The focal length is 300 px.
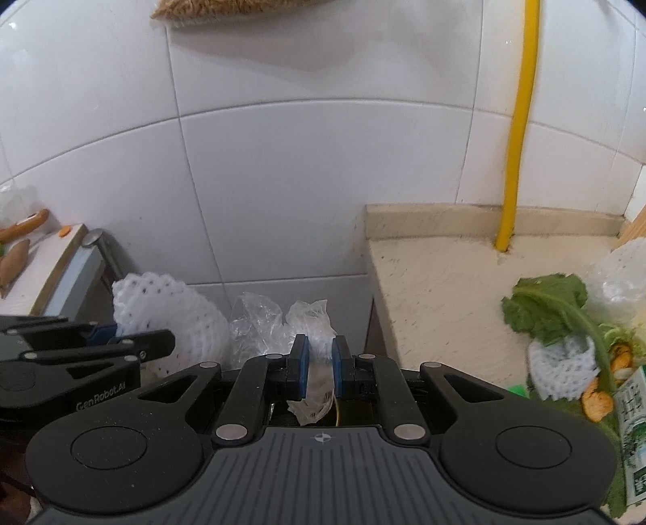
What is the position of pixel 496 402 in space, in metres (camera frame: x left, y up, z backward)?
(-0.043, -0.032, -0.062)

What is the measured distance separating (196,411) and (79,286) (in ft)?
1.151

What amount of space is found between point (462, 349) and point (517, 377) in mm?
64

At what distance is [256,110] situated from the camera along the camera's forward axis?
283 millimetres

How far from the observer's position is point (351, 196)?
0.366m

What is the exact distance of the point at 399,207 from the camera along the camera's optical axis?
370 millimetres

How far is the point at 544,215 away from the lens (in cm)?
37.7

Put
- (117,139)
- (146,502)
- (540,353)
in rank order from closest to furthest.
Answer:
(146,502) < (540,353) < (117,139)

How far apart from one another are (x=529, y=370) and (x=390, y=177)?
26.9cm

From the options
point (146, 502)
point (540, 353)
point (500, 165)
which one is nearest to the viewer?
point (146, 502)

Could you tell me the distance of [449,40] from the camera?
231mm

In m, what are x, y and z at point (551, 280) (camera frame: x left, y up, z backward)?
(-0.243, -0.008, -0.255)

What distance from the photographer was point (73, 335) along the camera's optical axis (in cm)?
14.3

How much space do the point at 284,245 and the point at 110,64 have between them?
13.13 inches

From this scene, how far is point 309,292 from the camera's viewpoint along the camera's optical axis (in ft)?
1.546

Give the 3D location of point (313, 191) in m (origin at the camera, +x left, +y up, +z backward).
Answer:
(0.011, 0.099, -0.358)

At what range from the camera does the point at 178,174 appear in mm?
323

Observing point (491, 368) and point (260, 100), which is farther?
point (260, 100)

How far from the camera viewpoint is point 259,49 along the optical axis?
236mm

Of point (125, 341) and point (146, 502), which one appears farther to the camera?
point (125, 341)

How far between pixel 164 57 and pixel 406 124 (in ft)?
0.915

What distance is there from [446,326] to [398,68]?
27.3 cm

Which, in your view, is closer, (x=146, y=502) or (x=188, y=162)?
(x=146, y=502)
